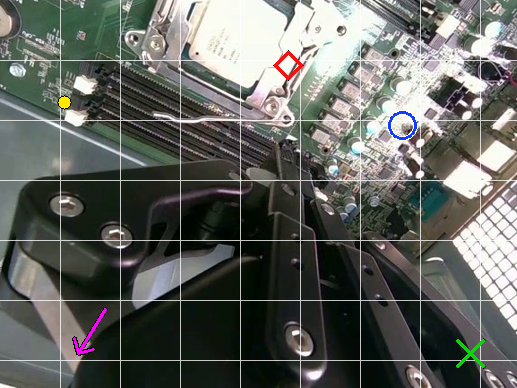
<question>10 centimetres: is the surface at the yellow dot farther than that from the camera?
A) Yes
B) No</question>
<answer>A) Yes</answer>
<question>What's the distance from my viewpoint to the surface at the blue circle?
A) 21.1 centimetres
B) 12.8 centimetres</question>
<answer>A) 21.1 centimetres</answer>
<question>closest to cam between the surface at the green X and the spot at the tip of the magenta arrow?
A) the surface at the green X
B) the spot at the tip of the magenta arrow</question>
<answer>B) the spot at the tip of the magenta arrow</answer>
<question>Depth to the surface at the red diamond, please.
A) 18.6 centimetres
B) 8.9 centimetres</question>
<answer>A) 18.6 centimetres</answer>
